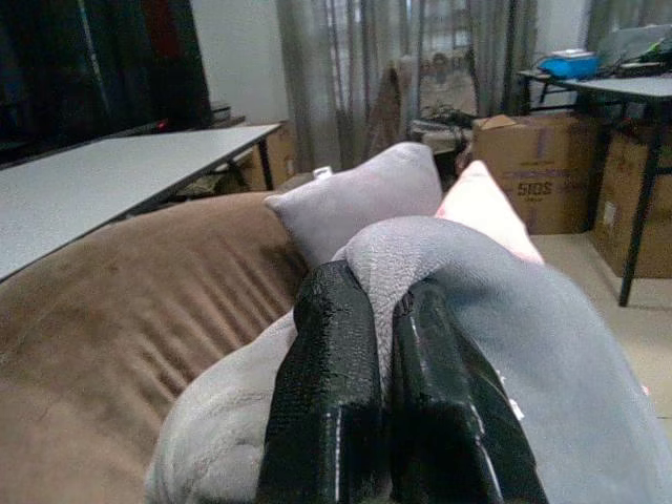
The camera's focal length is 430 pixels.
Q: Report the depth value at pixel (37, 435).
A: About 35.3 centimeters from the camera.
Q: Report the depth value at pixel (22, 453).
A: About 33.6 centimeters from the camera.
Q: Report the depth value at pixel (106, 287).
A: About 50.0 centimeters from the camera.
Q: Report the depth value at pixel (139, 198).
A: About 80.0 centimeters from the camera.
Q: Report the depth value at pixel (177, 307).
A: About 54.8 centimeters from the camera.
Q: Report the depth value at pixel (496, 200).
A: About 60.5 centimeters from the camera.
